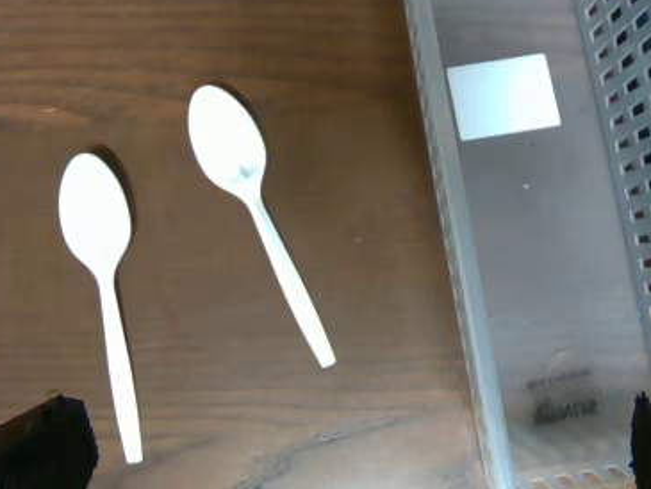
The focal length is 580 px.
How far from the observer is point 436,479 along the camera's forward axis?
316mm

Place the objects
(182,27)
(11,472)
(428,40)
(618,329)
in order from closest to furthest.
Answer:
(11,472), (428,40), (618,329), (182,27)

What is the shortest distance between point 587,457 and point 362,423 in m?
0.12

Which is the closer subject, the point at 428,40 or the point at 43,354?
the point at 428,40

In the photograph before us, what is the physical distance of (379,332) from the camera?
32.5cm

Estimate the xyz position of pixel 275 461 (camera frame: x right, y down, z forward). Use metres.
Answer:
(-0.027, 0.117, 0.319)

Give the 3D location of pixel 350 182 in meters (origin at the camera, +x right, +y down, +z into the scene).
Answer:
(0.015, -0.036, 0.333)

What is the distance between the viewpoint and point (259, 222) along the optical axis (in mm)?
330

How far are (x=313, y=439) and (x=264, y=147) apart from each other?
0.17 m

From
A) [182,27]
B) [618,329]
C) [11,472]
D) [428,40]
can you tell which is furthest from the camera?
[182,27]

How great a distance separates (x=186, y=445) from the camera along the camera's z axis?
12.64 inches

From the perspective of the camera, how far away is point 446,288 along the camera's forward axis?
326mm

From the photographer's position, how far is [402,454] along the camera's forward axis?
0.32 m

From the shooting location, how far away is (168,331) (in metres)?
0.33

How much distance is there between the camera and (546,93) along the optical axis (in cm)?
33.4

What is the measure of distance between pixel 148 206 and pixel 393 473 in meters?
0.20

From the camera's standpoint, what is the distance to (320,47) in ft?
1.12

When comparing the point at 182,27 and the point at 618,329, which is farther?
the point at 182,27

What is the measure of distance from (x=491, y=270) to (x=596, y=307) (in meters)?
0.06

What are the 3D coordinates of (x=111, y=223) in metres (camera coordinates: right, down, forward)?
(-0.118, -0.012, 0.327)

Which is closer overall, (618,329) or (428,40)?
(428,40)

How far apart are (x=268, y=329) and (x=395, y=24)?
0.638ft

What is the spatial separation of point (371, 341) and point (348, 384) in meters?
0.03
